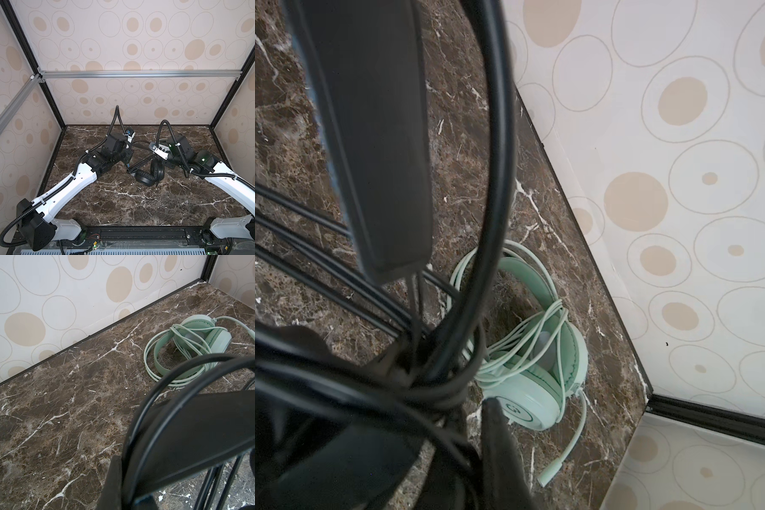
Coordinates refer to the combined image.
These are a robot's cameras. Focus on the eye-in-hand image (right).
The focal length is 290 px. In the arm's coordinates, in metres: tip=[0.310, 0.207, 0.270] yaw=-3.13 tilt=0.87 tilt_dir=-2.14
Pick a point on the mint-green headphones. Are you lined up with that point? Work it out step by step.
Mint-green headphones: at (531, 388)
Where the gripper would land, going straight down: (339, 352)
Offset right in the picture ≈ 0.186 m
Offset up in the picture ≈ -0.038 m
Picture right, in the arm's axes = (cos(yaw), sin(yaw)) = (cos(-3.13), sin(-3.13)) = (-1.000, -0.012)
Picture up, in the arm's axes = (-sin(yaw), cos(yaw)) = (0.012, -1.000)
Move = offset right * picture right + offset up * picture up = 0.186 * (-1.000, -0.012) + (-0.038) * (0.012, -1.000) = (-0.186, 0.036) m
Target = tip + move = (0.310, 0.207) + (-0.186, 0.036) = (0.124, 0.243) m
Length of the move = sqrt((-0.186)^2 + 0.036^2) = 0.189 m
Lined up (within 0.02 m)? 0.189 >= 0.02, so no
